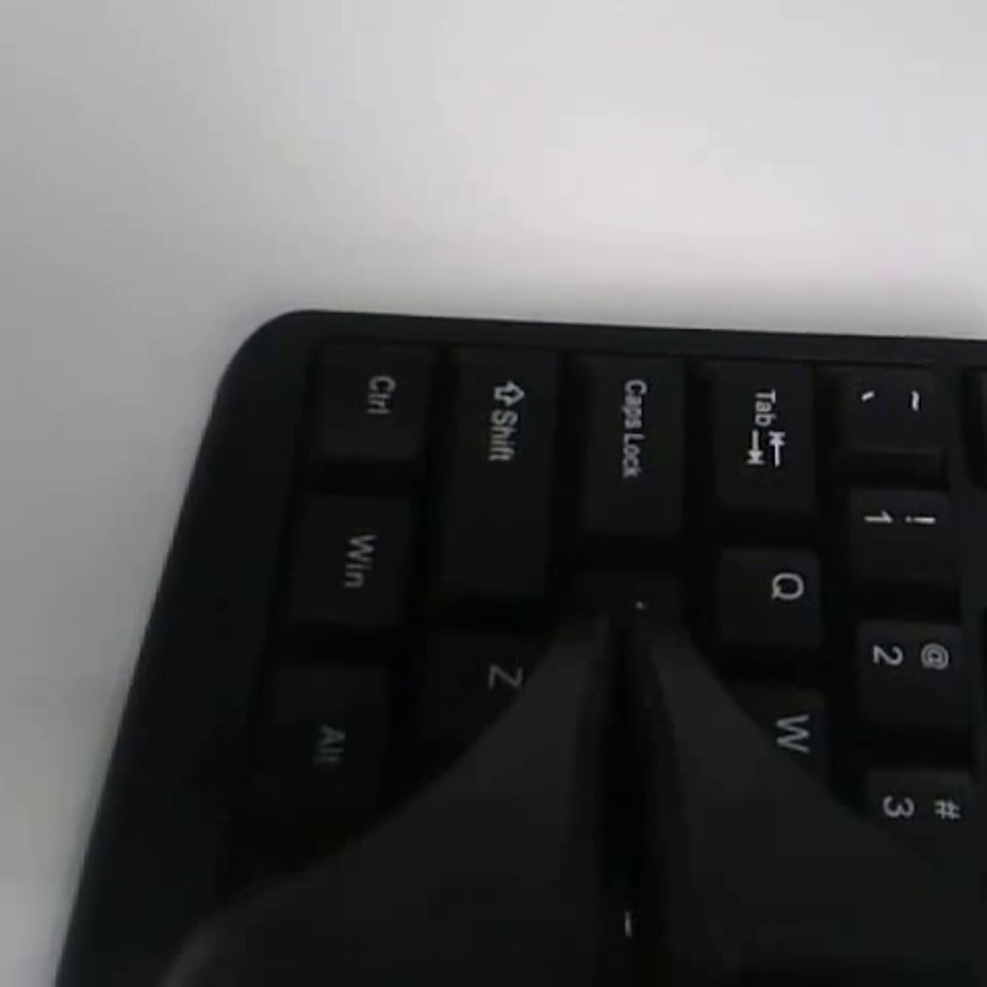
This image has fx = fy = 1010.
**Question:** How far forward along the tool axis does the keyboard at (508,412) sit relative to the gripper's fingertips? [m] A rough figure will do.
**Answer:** 0.04 metres

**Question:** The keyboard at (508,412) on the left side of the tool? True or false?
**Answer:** true

